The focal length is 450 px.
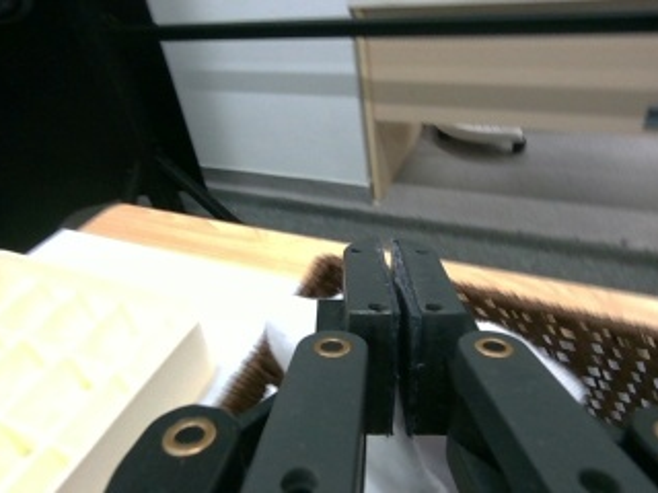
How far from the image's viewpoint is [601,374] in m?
0.27

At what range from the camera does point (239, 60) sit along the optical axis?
1.52 m

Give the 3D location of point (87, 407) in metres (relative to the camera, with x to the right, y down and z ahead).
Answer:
(-0.183, 0.123, 0.345)

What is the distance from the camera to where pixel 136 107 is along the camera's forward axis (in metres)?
1.46

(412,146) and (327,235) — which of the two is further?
(412,146)

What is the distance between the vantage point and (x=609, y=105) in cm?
115.0

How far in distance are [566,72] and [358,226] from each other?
0.77m

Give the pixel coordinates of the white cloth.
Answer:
(297, 317)

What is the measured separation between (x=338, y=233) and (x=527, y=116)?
69.2cm

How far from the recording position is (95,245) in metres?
0.60

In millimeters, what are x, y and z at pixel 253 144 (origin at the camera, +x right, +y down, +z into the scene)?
(-287, -393, 1733)

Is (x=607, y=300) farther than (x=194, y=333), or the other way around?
(x=607, y=300)

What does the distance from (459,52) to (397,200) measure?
56.4cm

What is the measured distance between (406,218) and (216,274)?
1.11m

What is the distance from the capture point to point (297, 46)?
1404 mm

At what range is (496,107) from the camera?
1285 millimetres

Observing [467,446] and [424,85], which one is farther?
[424,85]

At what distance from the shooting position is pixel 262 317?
453 mm
